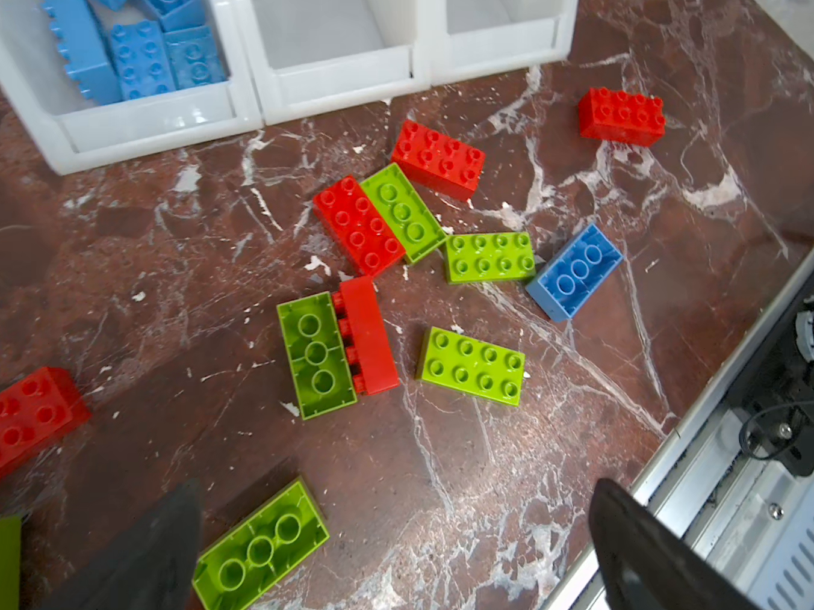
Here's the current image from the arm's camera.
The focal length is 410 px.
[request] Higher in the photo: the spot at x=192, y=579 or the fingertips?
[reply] the fingertips
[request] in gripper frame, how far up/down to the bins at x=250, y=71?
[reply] 8.0 cm up
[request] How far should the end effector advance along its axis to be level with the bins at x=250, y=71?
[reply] 20.7 cm
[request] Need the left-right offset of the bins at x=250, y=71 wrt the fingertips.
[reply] 8.3 cm to the left
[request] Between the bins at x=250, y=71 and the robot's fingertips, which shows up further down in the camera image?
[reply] the robot's fingertips
